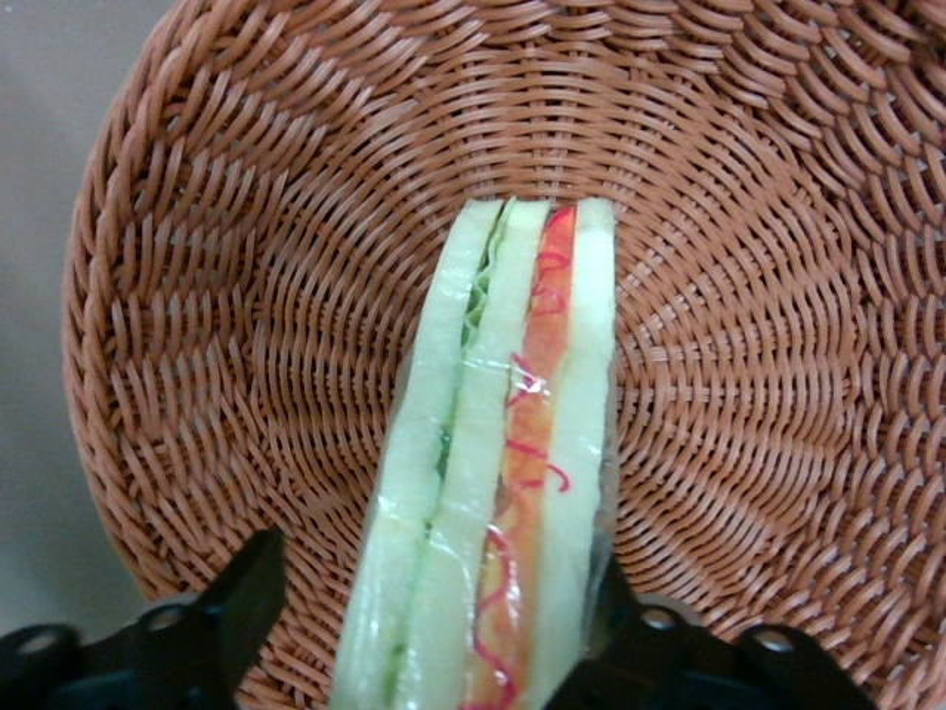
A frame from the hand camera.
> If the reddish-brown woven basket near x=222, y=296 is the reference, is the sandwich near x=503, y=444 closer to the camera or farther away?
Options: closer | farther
closer
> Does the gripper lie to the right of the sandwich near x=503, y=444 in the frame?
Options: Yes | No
No
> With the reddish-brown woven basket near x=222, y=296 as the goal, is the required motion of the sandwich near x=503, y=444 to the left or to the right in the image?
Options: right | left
left
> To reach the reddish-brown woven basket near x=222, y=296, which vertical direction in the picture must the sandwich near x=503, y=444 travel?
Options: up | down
up
